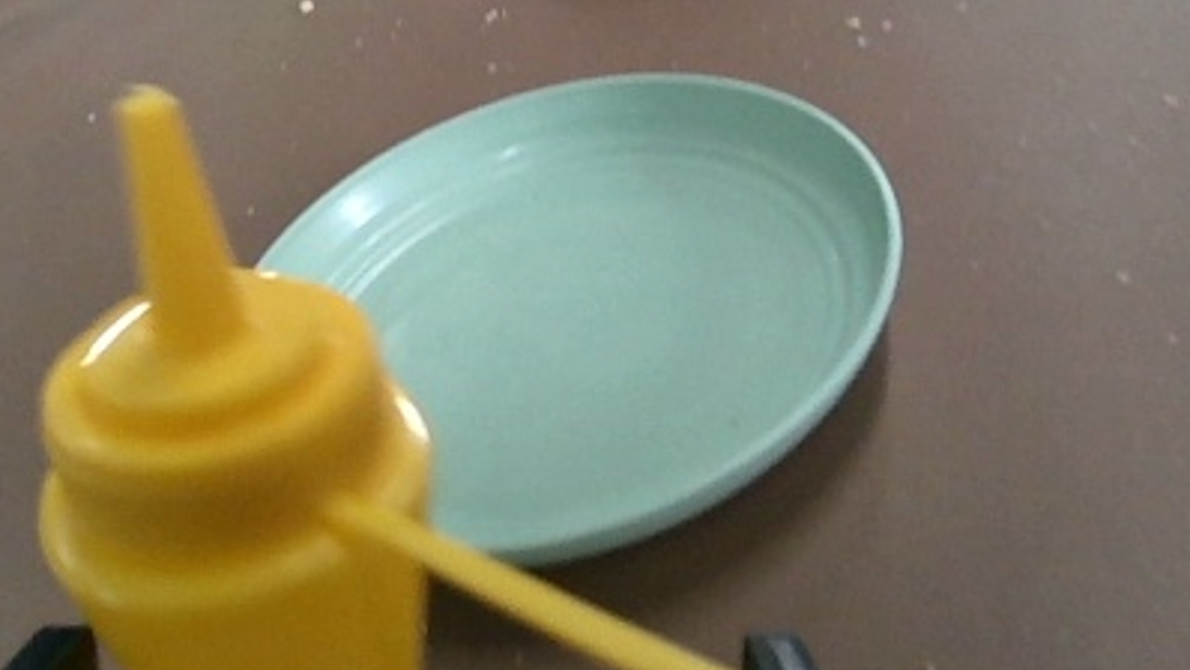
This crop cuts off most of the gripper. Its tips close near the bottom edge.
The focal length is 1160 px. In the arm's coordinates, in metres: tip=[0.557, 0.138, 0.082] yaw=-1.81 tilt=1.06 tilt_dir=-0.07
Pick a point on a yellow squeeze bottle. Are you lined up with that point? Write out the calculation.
Yellow squeeze bottle: pixel (231, 402)
Going straight down, the gripper lands at: (431, 662)
Offset right in the image ≈ -0.001 m
Offset up in the image ≈ -0.006 m (measured parallel to the ground, though from here the point appears above the landing spot)
Image right, in the arm's axes = (cos(yaw), sin(yaw)) = (cos(-1.81), sin(-1.81)) = (-0.237, -0.972)
Image up, in the arm's axes = (-sin(yaw), cos(yaw)) = (0.972, -0.237)
Move = offset right × image right + offset up × image up = -0.001 × (-0.237, -0.972) + (-0.006) × (0.972, -0.237) = (-0.006, 0.002) m
Target = tip + move = (0.557, 0.138) + (-0.006, 0.002) = (0.551, 0.140) m
Distance to move = √((-0.006)² + 0.002²) = 0.006 m
Lined up (within 0.02 m)? 0.006 < 0.02, so yes
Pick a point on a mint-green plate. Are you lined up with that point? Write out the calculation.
Mint-green plate: pixel (623, 279)
Going straight down, the gripper lands at: (431, 662)
Offset right in the image ≈ 0.024 m
Offset up in the image ≈ 0.176 m
Image right, in the arm's axes = (cos(yaw), sin(yaw)) = (cos(-1.81), sin(-1.81)) = (-0.237, -0.972)
Image up, in the arm's axes = (-sin(yaw), cos(yaw)) = (0.972, -0.237)
Move = offset right × image right + offset up × image up = 0.024 × (-0.237, -0.972) + 0.176 × (0.972, -0.237) = (0.165, -0.065) m
Target = tip + move = (0.557, 0.138) + (0.165, -0.065) = (0.722, 0.073) m
Distance to move = √(0.165² + (-0.065)²) = 0.177 m
Lined up (within 0.02 m)? 0.177 ≥ 0.02, so no
